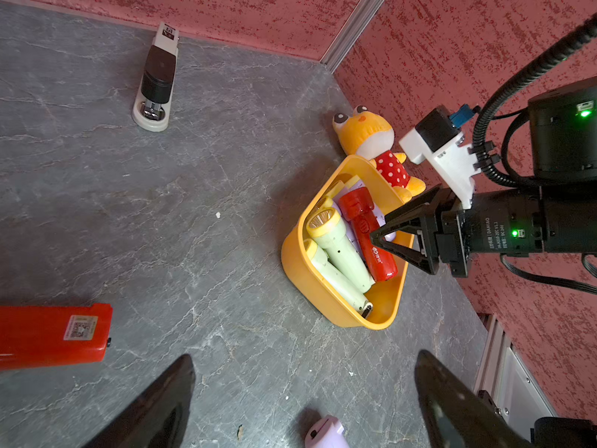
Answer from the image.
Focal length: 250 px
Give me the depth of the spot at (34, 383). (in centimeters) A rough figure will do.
Approx. 18 centimeters.
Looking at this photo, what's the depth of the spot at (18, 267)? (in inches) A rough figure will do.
Approx. 8 inches.
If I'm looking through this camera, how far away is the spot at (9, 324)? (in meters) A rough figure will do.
Approx. 0.16 meters.
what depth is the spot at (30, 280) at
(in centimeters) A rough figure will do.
Approx. 20 centimeters.
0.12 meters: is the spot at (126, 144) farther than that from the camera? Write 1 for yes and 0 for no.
1
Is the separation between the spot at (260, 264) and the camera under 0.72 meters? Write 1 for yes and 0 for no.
1
